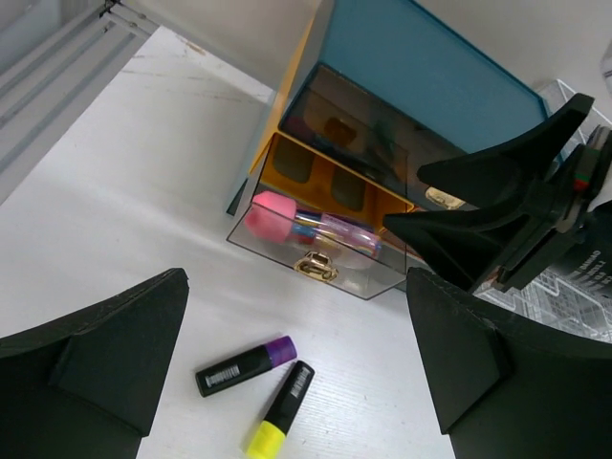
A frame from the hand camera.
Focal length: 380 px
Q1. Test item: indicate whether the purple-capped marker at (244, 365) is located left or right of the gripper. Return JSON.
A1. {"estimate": "left"}

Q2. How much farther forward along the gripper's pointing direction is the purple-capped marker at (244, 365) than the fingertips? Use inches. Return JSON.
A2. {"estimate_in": 1.9}

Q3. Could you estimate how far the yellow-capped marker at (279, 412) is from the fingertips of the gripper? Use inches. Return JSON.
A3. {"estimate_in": 10.3}

